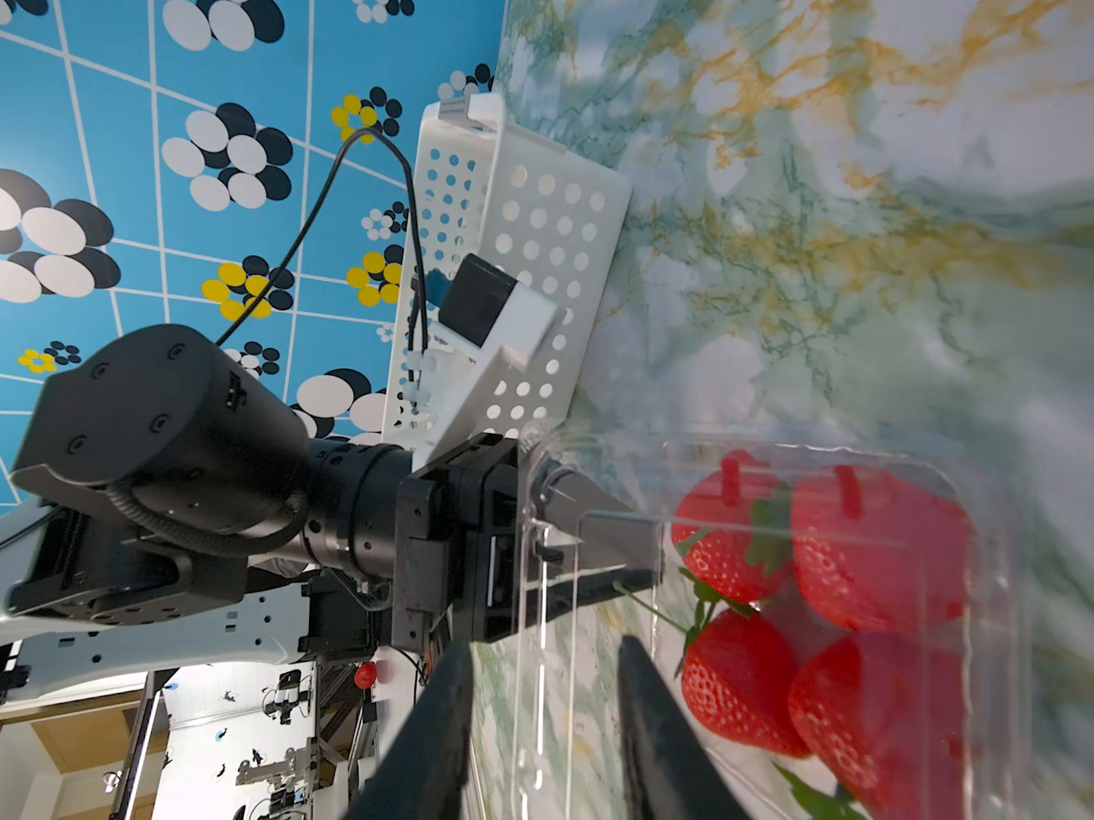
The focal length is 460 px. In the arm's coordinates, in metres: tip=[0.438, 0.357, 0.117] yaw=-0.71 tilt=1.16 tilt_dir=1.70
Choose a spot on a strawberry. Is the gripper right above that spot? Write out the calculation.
Strawberry: at (872, 753)
Going straight down, the gripper lands at: (825, 606)
Offset right in the picture ≈ 0.025 m
Offset up in the picture ≈ -0.023 m
Picture right, in the arm's axes = (cos(yaw), sin(yaw)) = (cos(-0.71), sin(-0.71)) = (0.758, -0.652)
Picture up, in the arm's axes = (-sin(yaw), cos(yaw)) = (0.652, 0.758)
Move = offset right × picture right + offset up × picture up = 0.025 × (0.758, -0.652) + (-0.023) × (0.652, 0.758) = (0.004, -0.034) m
Goal = tip + move = (0.438, 0.357) + (0.004, -0.034) = (0.442, 0.323) m
Distance to move = √(0.004² + (-0.034)²) = 0.034 m
Lined up (within 0.02 m)? 0.034 ≥ 0.02, so no
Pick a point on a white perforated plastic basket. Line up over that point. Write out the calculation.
White perforated plastic basket: at (522, 203)
Going straight down, the gripper lands at: (825, 606)
Offset right in the picture ≈ -0.093 m
Offset up in the picture ≈ 0.168 m
Picture right, in the arm's axes = (cos(yaw), sin(yaw)) = (cos(-0.71), sin(-0.71)) = (0.758, -0.652)
Picture up, in the arm's axes = (-sin(yaw), cos(yaw)) = (0.652, 0.758)
Move = offset right × picture right + offset up × picture up = -0.093 × (0.758, -0.652) + 0.168 × (0.652, 0.758) = (0.039, 0.188) m
Goal = tip + move = (0.438, 0.357) + (0.039, 0.188) = (0.477, 0.545) m
Distance to move = √(0.039² + 0.188²) = 0.192 m
Lined up to begin with (within 0.02 m)? 0.192 ≥ 0.02, so no
